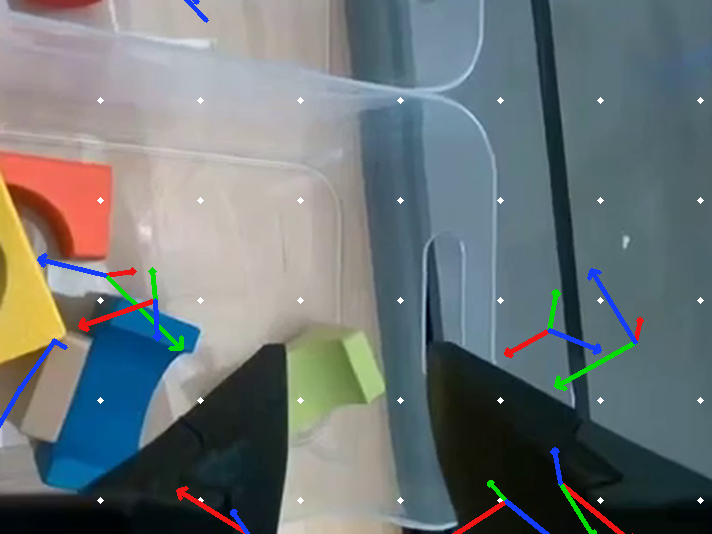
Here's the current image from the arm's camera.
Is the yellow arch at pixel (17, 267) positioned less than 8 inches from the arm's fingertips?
Yes

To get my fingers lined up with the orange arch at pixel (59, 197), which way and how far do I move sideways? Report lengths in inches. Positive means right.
-3.2

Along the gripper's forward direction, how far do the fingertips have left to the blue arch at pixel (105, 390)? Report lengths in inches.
2.8

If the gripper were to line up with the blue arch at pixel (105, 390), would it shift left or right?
left

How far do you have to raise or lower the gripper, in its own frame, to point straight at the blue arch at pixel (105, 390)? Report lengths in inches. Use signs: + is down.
1.8

